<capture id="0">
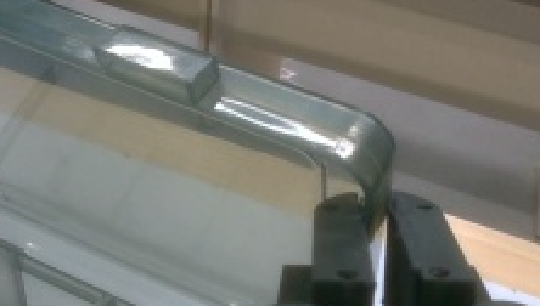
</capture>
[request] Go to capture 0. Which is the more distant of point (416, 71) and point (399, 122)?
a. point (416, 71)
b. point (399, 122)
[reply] b
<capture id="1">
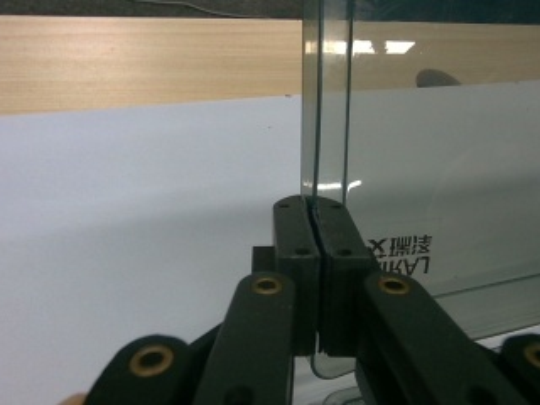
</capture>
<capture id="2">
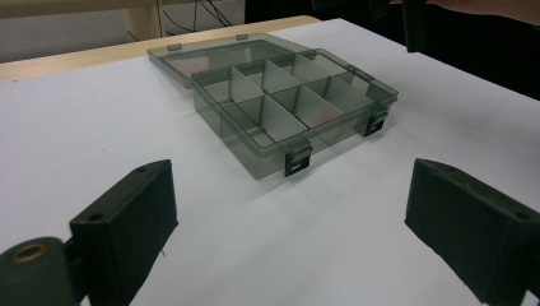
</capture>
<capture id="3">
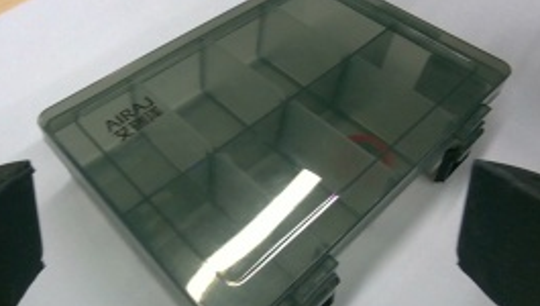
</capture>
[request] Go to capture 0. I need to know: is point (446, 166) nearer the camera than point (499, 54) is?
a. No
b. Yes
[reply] a
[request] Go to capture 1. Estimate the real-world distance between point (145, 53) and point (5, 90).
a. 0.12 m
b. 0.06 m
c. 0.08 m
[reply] c
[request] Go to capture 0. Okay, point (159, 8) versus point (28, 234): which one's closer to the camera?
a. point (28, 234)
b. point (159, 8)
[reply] a
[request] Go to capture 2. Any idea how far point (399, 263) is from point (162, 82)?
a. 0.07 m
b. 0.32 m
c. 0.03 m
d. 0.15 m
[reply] b
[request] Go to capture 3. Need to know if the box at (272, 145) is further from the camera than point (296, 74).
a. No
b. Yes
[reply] a
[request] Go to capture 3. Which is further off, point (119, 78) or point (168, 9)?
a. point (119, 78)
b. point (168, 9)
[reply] b
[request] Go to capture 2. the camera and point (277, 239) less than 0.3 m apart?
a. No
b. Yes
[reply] b
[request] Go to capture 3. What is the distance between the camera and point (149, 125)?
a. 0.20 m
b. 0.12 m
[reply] a
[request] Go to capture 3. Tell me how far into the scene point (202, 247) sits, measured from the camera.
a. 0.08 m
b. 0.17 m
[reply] b
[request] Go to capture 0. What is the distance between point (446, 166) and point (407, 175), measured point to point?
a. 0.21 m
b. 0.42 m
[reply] a
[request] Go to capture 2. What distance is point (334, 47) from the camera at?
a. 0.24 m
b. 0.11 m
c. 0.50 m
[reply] c
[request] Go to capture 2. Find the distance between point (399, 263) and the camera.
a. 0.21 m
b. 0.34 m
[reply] a
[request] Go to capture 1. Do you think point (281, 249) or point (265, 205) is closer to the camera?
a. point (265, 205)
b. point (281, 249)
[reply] b
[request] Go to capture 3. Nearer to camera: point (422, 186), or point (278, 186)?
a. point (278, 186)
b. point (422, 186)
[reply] a
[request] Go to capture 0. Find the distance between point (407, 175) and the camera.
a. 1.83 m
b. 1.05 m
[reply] a
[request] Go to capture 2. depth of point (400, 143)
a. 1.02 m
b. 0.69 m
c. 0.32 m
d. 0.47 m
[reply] c
